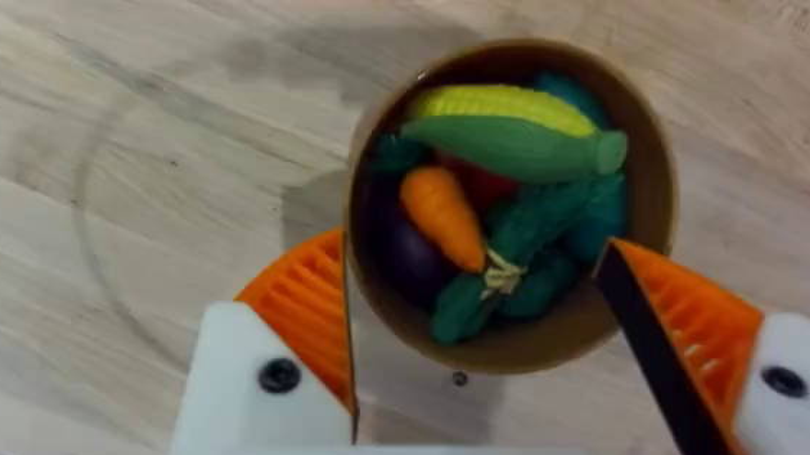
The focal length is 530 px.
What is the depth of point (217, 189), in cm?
32.5
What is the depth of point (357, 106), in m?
0.32
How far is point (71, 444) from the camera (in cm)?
34.2
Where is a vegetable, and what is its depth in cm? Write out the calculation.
Pixel: (433, 200)
Endpoints: (417, 169), (474, 272)
Apparent size = √((474 - 417)² + (272 - 169)²) = 118 px
Actual size ≈ 5.1 cm
Depth = focal length · actual size / apparent size = 530 · 5.1 / 118 = 22.9 cm
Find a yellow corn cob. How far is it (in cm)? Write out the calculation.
Pixel: (462, 100)
Endpoints: (421, 96), (585, 115)
Apparent size = √((585 - 421)² + (115 - 96)²) = 165 px
Actual size ≈ 6.4 cm
Depth = focal length · actual size / apparent size = 530 · 6.4 / 165 = 20.6 cm
